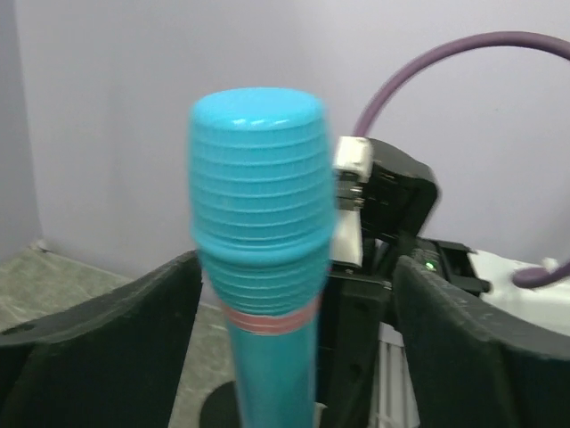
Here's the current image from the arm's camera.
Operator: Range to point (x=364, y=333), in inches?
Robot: 7.5 in
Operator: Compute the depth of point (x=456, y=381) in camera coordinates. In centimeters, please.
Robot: 8.1 cm
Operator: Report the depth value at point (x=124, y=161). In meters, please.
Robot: 0.682 m
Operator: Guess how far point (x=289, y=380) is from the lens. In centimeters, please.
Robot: 13.8 cm
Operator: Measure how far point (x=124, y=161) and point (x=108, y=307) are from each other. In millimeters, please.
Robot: 643 mm
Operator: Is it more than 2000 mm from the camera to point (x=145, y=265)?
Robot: No
